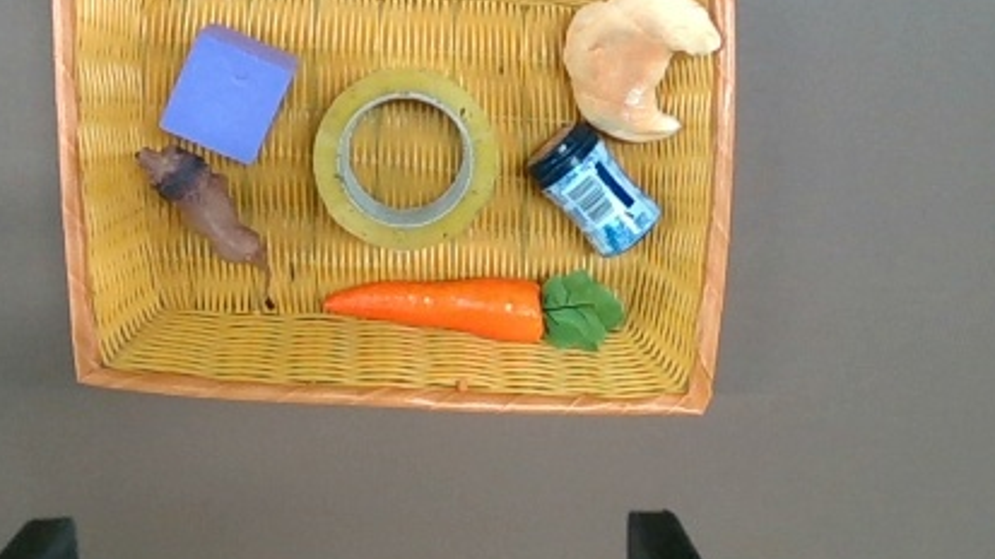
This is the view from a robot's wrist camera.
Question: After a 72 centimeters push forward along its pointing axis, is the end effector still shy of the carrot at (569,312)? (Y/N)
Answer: N

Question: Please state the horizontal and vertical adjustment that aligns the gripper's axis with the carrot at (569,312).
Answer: right 11.2 centimeters; down 6.8 centimeters

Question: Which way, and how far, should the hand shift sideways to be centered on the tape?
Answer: right 0.3 centimeters

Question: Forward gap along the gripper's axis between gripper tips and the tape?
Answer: 41.8 centimeters

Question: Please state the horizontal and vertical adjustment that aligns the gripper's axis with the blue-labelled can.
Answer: right 11.0 centimeters; up 2.6 centimeters

